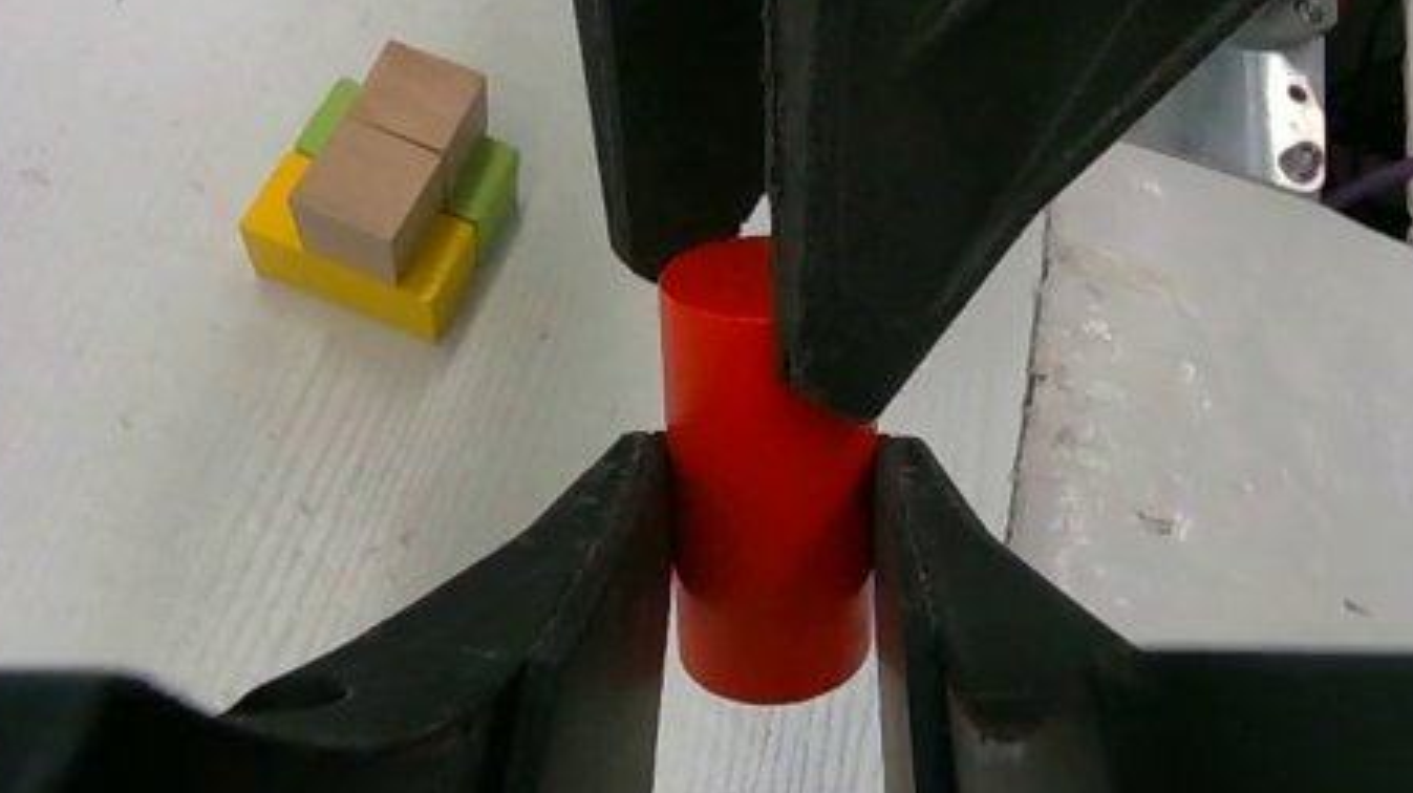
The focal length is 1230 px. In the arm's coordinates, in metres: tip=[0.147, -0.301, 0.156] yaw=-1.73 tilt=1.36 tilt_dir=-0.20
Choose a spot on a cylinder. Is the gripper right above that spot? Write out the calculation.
Cylinder: at (769, 473)
Where the gripper would land: (761, 530)
Gap right in the picture ~ -0.002 m
Gap up in the picture ~ 0.001 m
Picture right, in the arm's axes = (cos(yaw), sin(yaw)) = (cos(-1.73), sin(-1.73)) = (-0.159, -0.987)
Picture up, in the arm's axes = (-sin(yaw), cos(yaw)) = (0.987, -0.159)
Move = gap right * picture right + gap up * picture up = -0.002 * (-0.159, -0.987) + 0.001 * (0.987, -0.159) = (0.001, 0.002) m
New position = tip + move = (0.147, -0.301) + (0.001, 0.002) = (0.148, -0.299) m
Length of the move = sqrt(0.001**2 + 0.002**2) = 0.002 m
Lined up (within 0.02 m)? 0.002 < 0.02, so yes
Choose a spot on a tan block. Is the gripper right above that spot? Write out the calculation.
Tan block: at (426, 99)
Where the gripper would land: (761, 530)
Gap right in the picture ~ -0.069 m
Gap up in the picture ~ 0.139 m
Picture right, in the arm's axes = (cos(yaw), sin(yaw)) = (cos(-1.73), sin(-1.73)) = (-0.159, -0.987)
Picture up, in the arm's axes = (-sin(yaw), cos(yaw)) = (0.987, -0.159)
Move = gap right * picture right + gap up * picture up = -0.069 * (-0.159, -0.987) + 0.139 * (0.987, -0.159) = (0.148, 0.046) m
New position = tip + move = (0.147, -0.301) + (0.148, 0.046) = (0.295, -0.255) m
Length of the move = sqrt(0.148**2 + 0.046**2) = 0.155 m
Lined up (within 0.02 m)? 0.155 >= 0.02, so no
